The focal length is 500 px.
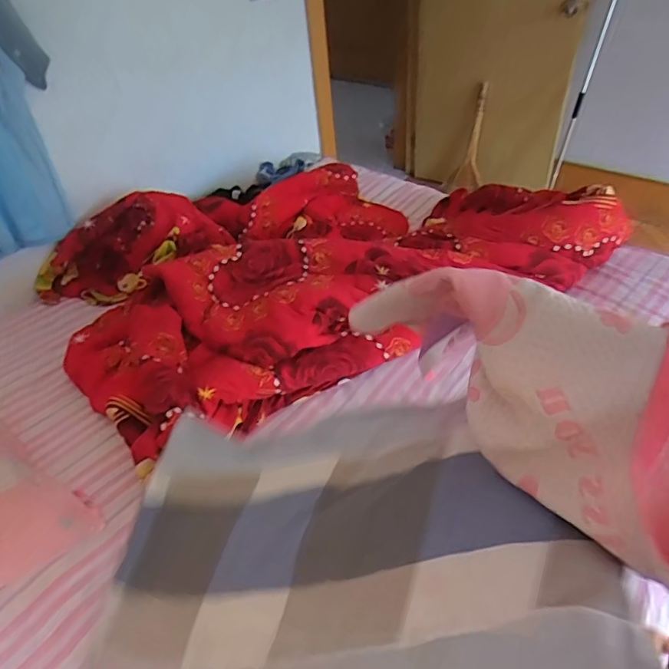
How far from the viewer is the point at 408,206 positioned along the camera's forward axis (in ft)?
5.741

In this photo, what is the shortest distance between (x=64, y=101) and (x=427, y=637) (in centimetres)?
230.5

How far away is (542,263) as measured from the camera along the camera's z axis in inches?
50.67

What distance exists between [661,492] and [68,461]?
1.121m

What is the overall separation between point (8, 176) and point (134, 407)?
761 millimetres

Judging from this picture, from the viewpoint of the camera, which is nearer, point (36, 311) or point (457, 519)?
point (457, 519)

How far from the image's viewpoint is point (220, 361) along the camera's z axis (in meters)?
1.146

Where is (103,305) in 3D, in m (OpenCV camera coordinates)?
(-0.705, -0.088, 1.518)

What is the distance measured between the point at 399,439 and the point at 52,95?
209.6 centimetres

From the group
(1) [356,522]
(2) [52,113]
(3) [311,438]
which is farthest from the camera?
(2) [52,113]

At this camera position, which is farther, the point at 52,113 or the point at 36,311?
the point at 52,113

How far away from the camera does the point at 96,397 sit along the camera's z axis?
1.179 m

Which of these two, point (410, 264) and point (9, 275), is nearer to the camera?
point (410, 264)

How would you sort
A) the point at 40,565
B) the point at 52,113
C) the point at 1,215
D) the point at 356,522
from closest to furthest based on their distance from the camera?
the point at 356,522 → the point at 40,565 → the point at 1,215 → the point at 52,113

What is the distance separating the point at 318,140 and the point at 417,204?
1.830 feet

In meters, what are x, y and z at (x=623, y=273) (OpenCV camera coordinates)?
(0.801, -0.169, 1.383)

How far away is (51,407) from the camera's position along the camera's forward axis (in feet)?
3.953

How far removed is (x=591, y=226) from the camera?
1.310 metres

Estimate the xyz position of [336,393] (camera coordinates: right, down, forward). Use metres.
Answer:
(0.005, 0.139, 1.181)

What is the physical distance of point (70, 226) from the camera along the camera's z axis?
148.6 cm

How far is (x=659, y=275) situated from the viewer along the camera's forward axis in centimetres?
136.1

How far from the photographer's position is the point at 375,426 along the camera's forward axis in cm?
71.2

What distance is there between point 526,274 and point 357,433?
81.0 cm
